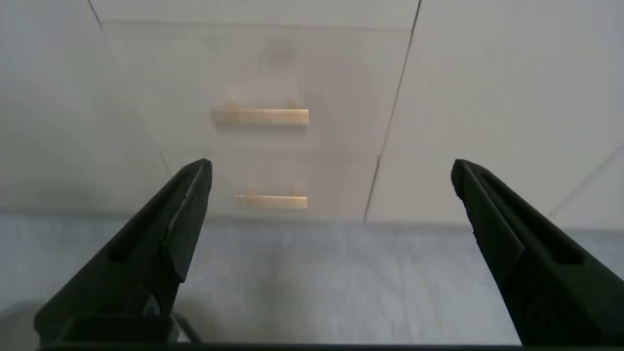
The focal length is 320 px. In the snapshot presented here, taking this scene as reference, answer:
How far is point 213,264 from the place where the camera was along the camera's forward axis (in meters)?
0.722

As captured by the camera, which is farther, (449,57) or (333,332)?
(333,332)

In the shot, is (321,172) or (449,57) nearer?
(449,57)

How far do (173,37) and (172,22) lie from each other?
0.020m

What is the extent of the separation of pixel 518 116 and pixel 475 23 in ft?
0.638

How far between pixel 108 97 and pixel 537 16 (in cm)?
60.9

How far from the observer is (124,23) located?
40.6 cm

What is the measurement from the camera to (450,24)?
1.290ft

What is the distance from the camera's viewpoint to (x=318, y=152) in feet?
1.909

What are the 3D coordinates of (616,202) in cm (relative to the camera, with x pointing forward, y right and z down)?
(68.6, 66.6, 6.4)

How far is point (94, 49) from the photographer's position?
1.434 feet

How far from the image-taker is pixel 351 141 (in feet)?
1.832

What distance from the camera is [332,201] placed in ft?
2.301

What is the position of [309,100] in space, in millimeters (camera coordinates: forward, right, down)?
(491, -1, -111)

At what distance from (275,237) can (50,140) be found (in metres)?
0.485

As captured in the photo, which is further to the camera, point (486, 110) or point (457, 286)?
point (457, 286)

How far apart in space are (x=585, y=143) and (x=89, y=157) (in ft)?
2.998

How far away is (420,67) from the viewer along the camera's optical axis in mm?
442

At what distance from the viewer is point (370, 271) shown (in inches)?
28.05

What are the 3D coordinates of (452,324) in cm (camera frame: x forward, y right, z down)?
(64.8, 29.3, 31.0)

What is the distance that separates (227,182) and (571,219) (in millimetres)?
806
